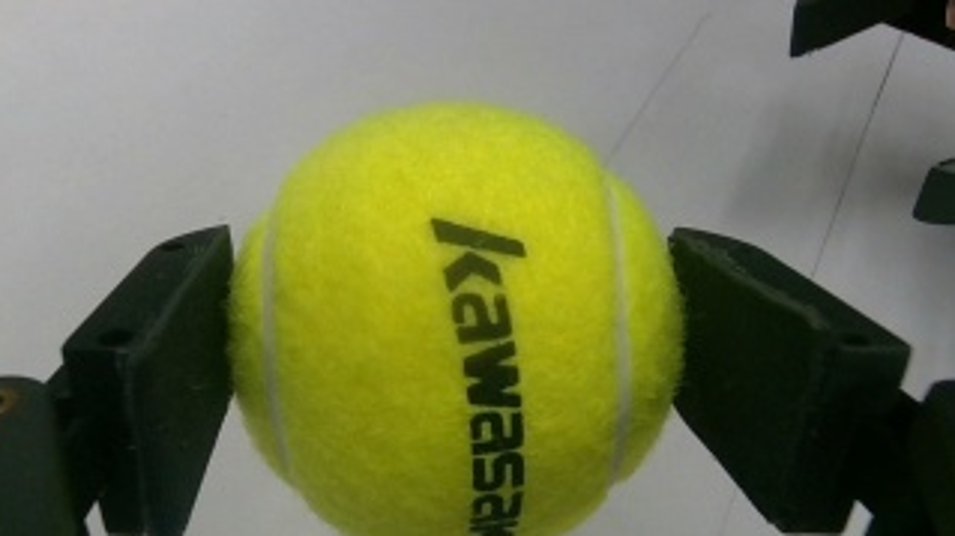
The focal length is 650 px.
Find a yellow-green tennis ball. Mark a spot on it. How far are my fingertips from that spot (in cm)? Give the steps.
Where the fingertips would meet: pixel (435, 301), depth ~ 10.8 cm
Yellow-green tennis ball: pixel (456, 300), depth ~ 6.2 cm
Forward = object depth - fingertip depth = 6.2 - 10.8 = -4.6 cm
Right of the fingertips ~ 0.0 cm
Down from the fingertips ~ 0.2 cm
Straight-line distance = sqrt(forward**2 + right**2 + down**2) = sqrt((-4.6)**2 + 0.0**2 + 0.2**2) = 4.6 cm
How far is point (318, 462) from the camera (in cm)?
7.1
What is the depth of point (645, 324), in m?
0.071
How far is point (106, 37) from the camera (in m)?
0.276
